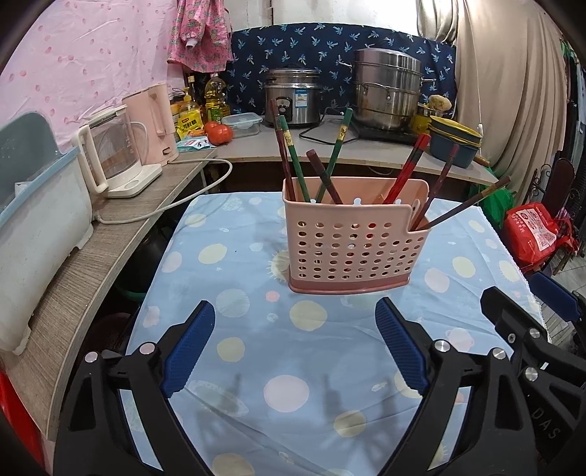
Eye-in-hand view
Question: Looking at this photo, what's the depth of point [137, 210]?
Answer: 0.383 meters

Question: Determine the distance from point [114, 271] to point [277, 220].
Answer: 0.313 meters

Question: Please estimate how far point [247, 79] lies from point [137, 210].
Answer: 0.957 meters

